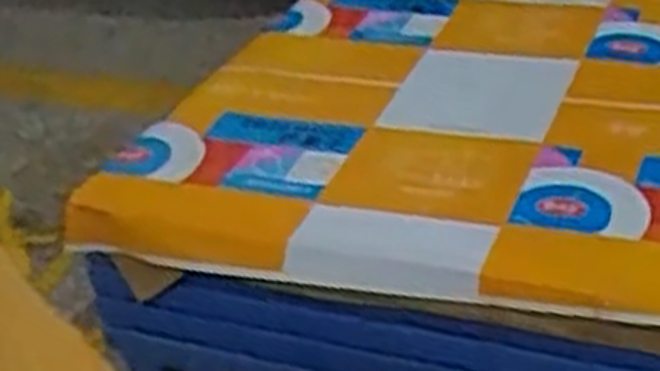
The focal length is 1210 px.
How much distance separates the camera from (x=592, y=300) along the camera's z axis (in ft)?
4.75

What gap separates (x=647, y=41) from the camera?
6.257ft

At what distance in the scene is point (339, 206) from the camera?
5.437 feet

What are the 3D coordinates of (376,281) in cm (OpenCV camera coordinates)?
(6.0, 12.3, 156.2)

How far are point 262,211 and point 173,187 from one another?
14.4 centimetres

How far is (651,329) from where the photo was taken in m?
1.43

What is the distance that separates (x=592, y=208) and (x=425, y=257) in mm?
228

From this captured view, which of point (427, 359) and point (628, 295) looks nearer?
point (628, 295)

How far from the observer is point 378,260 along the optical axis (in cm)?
157.0

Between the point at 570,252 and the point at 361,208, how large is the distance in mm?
291

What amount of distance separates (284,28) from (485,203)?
2.482 feet

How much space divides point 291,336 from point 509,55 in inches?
23.47

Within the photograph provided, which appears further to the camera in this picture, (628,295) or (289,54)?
(289,54)

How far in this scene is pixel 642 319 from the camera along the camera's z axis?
1431mm

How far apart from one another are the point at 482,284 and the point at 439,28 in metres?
0.76

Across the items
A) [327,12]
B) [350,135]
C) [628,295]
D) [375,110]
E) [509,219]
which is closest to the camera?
[628,295]

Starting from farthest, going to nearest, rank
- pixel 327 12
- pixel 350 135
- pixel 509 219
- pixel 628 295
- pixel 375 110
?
pixel 327 12 > pixel 375 110 > pixel 350 135 > pixel 509 219 > pixel 628 295

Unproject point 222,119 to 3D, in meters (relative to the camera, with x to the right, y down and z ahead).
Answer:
(-0.164, -0.101, 1.871)

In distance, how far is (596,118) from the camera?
1845 mm

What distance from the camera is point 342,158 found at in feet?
5.75

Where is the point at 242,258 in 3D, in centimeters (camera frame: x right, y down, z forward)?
(-11.7, 9.8, 164.9)

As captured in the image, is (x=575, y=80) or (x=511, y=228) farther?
(x=575, y=80)

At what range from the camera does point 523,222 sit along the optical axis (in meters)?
1.59
